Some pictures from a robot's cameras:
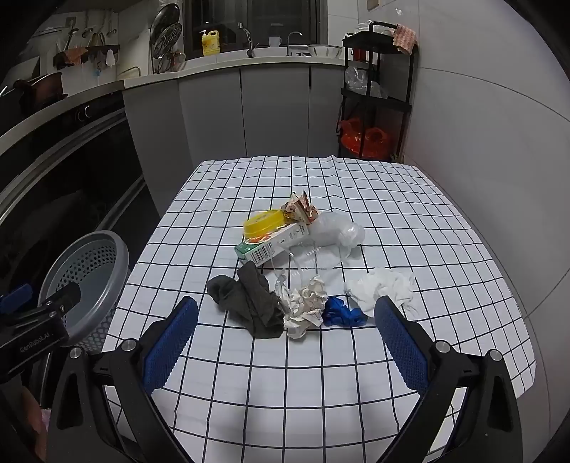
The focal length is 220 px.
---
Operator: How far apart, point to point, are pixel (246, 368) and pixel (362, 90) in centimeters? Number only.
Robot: 95.1
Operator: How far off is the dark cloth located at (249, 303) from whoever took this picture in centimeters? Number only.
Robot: 23.7
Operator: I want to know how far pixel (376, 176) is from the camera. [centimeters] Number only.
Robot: 52.4
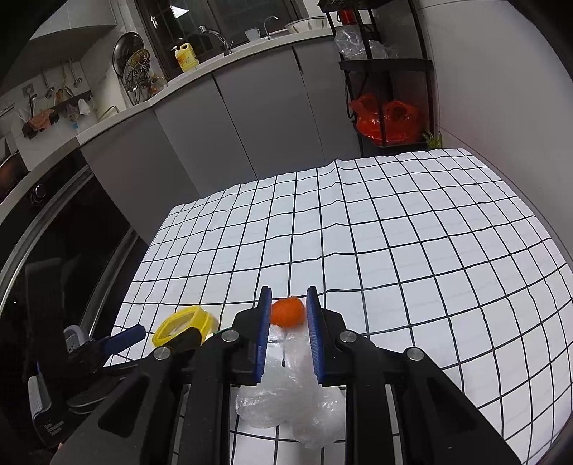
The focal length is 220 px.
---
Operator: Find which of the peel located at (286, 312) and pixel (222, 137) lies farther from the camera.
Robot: pixel (222, 137)
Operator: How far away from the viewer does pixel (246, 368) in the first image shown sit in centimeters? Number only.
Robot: 21.0
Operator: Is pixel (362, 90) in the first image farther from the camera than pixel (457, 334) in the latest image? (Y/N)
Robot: Y.
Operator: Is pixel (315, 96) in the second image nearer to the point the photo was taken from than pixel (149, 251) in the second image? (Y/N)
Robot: N.
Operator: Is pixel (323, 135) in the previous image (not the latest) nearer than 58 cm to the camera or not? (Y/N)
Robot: N.
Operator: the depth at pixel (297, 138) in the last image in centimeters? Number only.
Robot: 92.1
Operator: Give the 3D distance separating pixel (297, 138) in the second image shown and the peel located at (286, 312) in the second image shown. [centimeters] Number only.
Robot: 91.6
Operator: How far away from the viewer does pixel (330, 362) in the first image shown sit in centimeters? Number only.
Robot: 21.3
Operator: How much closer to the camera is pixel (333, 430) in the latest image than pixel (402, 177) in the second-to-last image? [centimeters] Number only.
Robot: 41.1
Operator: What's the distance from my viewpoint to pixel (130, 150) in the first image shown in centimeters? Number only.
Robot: 60.5
